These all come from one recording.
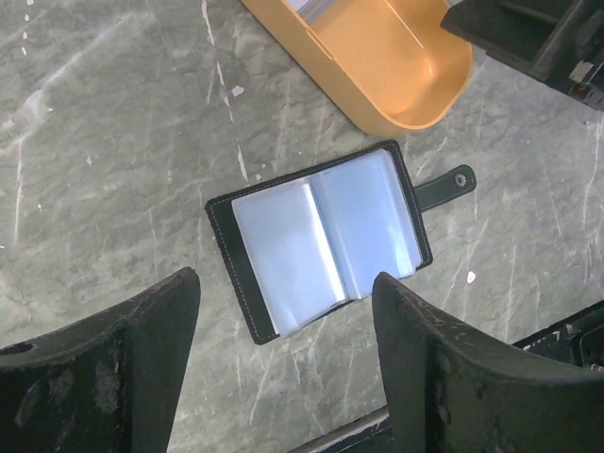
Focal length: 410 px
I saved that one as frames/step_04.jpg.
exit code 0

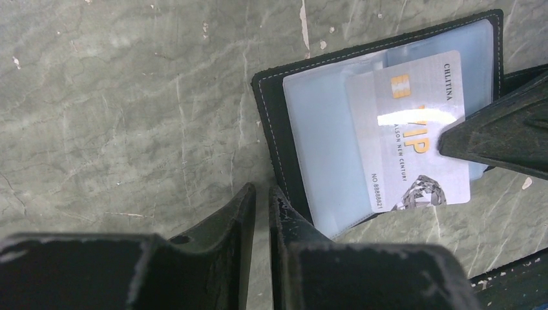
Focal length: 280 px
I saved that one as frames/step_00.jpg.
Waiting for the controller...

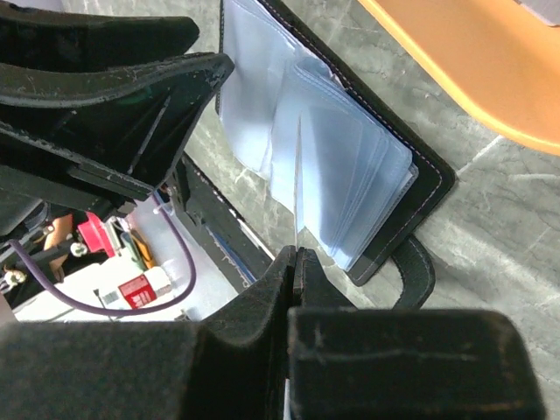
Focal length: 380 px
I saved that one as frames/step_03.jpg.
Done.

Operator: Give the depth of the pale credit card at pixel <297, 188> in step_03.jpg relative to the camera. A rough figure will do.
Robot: Along the camera's viewing axis, the pale credit card at pixel <297, 188> in step_03.jpg is 8 inches out.
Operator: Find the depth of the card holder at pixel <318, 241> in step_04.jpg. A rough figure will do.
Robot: The distance between the lens and the card holder at pixel <318, 241> in step_04.jpg is 11 inches.
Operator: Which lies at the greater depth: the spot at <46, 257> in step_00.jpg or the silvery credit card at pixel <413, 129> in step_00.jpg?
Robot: Between the spot at <46, 257> in step_00.jpg and the silvery credit card at pixel <413, 129> in step_00.jpg, the greater distance from the camera belongs to the silvery credit card at pixel <413, 129> in step_00.jpg.
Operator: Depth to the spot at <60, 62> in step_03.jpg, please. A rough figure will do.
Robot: The depth of the spot at <60, 62> in step_03.jpg is 7 inches.
